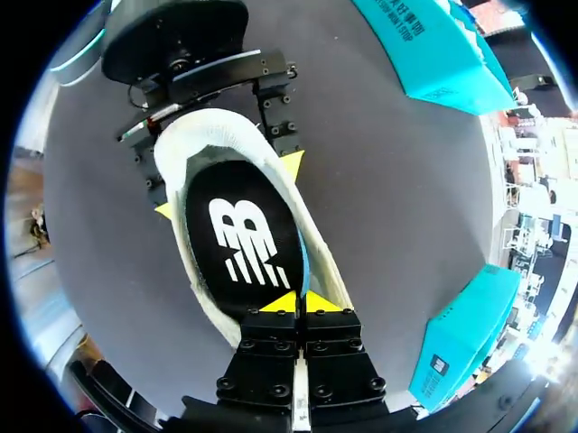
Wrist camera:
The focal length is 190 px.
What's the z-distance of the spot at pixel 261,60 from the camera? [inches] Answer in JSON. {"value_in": 3.3}
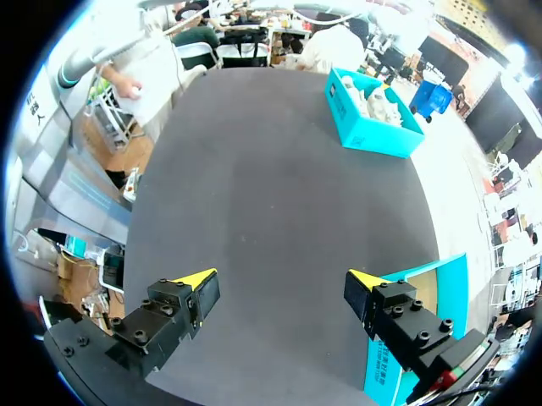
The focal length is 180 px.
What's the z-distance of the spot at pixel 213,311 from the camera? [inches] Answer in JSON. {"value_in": 12.8}
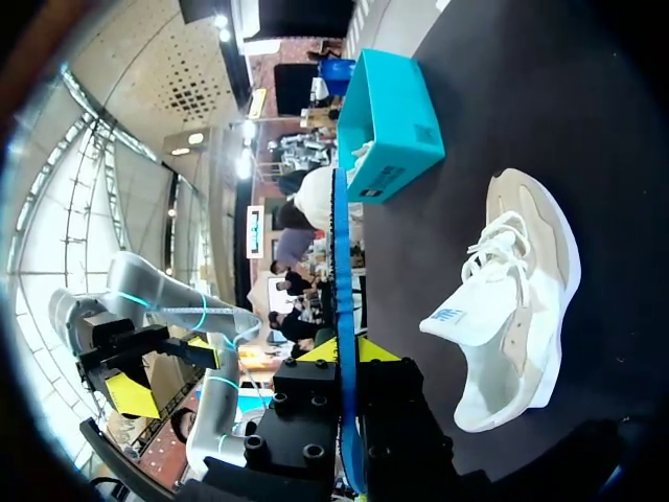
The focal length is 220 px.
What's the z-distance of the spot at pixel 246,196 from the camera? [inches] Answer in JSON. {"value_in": 239.2}
